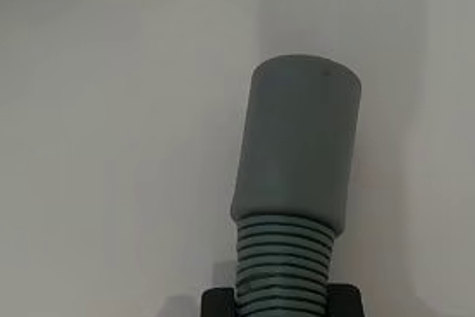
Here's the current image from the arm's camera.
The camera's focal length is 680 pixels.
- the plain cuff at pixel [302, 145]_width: 2.7 cm.
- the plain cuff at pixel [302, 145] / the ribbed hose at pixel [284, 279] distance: 3.3 cm.
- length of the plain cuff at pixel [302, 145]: 4.0 cm.
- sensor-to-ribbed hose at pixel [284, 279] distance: 16.0 cm.
